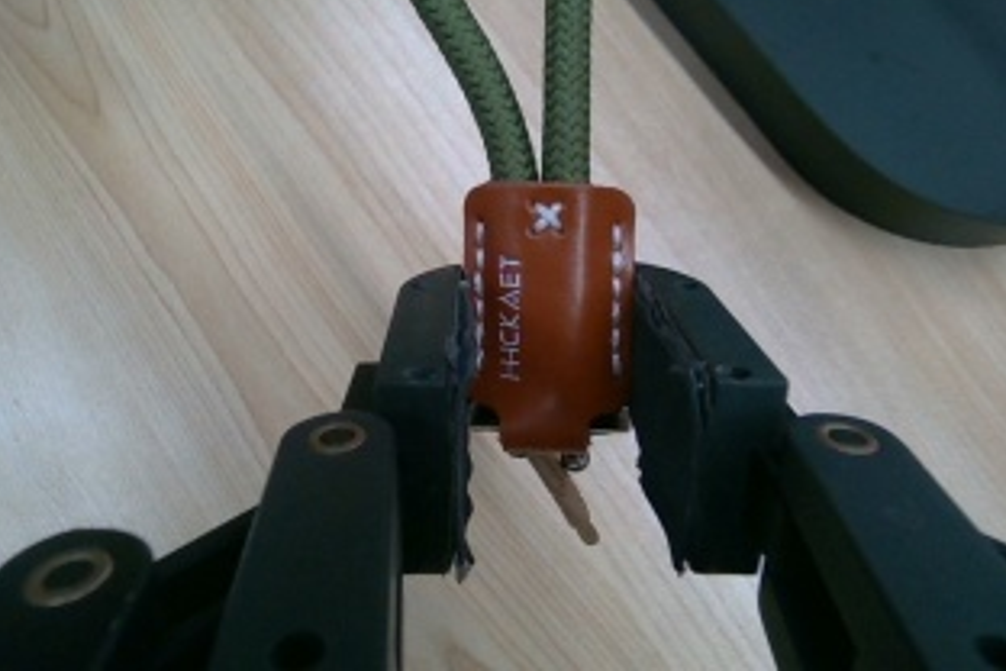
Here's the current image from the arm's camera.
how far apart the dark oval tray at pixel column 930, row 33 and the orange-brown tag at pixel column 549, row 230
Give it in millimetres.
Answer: 230 millimetres
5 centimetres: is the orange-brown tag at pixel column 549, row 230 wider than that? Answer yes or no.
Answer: no
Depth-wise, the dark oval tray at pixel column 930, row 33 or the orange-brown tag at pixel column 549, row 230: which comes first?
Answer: The orange-brown tag is nearer.
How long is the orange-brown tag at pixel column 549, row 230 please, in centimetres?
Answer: I'd say 3.6 centimetres.
